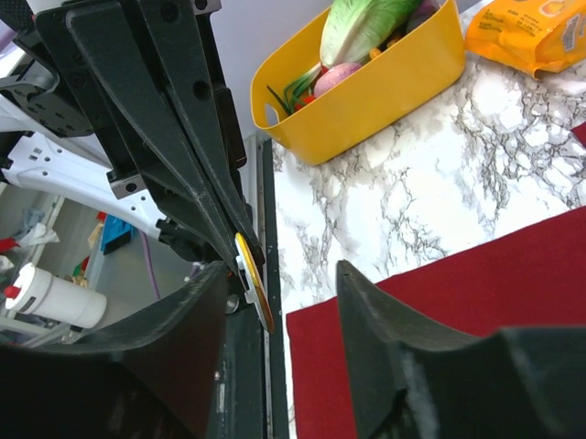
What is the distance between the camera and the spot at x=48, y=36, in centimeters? 14.3 cm
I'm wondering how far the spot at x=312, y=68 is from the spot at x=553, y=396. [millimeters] 672 mm
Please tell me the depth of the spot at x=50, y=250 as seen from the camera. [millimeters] 2082 mm
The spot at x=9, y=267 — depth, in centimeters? 173.5 cm
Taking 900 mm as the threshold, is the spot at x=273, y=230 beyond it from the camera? No
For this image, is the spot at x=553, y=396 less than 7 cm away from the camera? Yes
